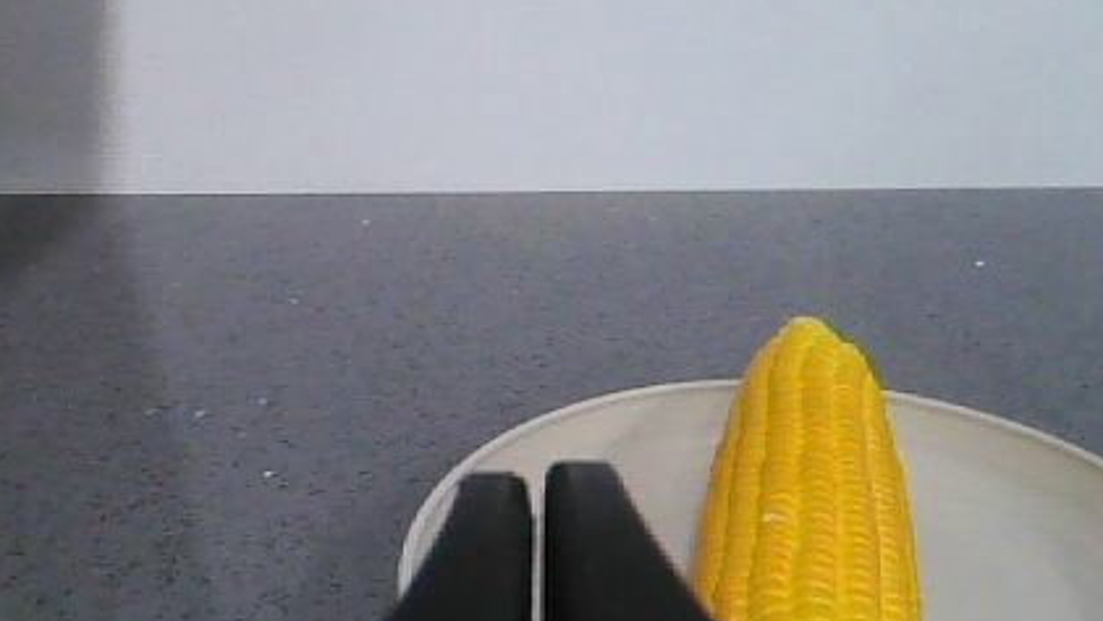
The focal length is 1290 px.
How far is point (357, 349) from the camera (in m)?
0.493
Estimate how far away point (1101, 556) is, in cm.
33.2
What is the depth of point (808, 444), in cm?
31.0
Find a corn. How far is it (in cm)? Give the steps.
Pixel: (808, 543)
Edge pixels: (696, 567), (912, 545)
Span in pixels = √((912 - 696)² + (567 - 545)²) = 217 px
True span ≈ 4.7 cm
Depth = focal length · true span / span in pixels = 1290 · 4.7 / 217 = 27.9 cm
